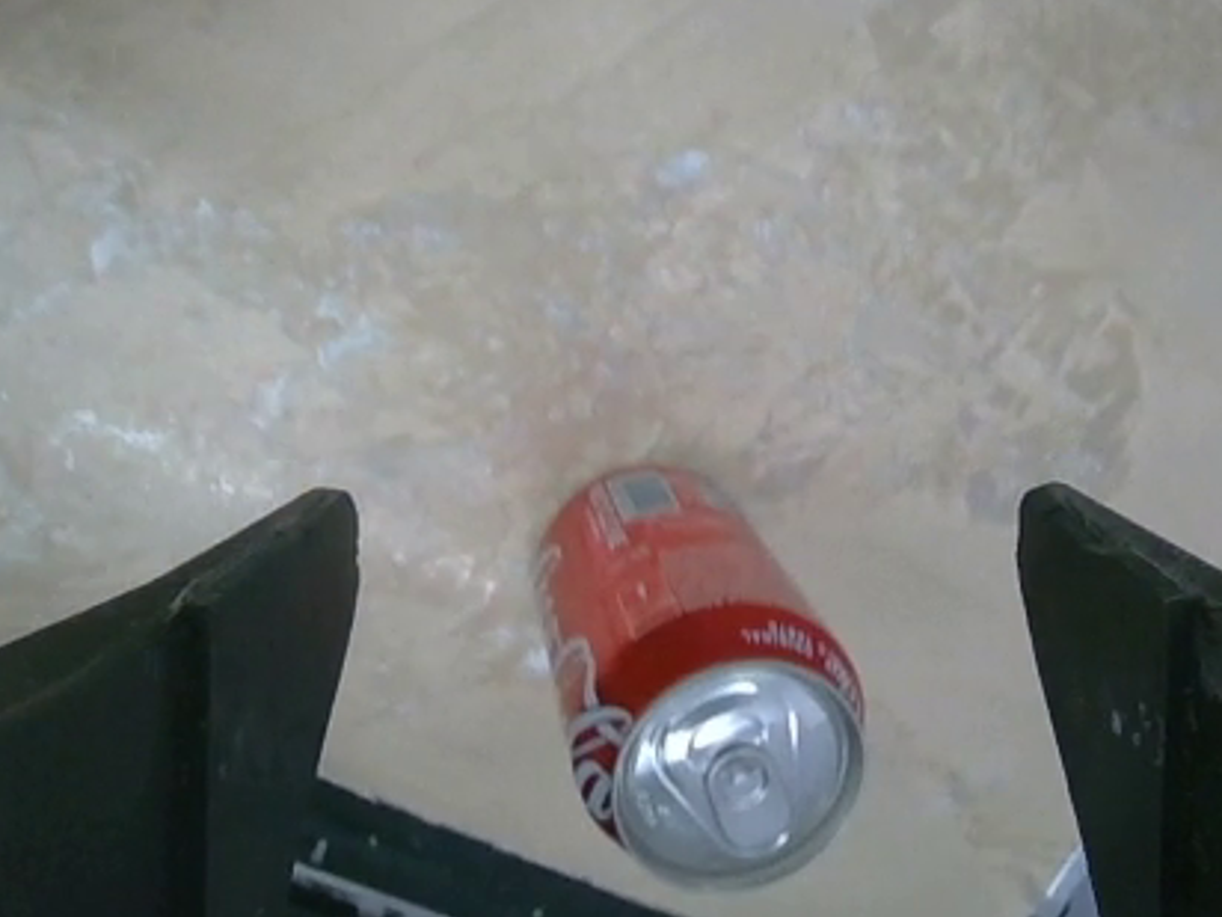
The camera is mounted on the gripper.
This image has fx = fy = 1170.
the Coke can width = 62mm.
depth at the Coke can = 235mm.
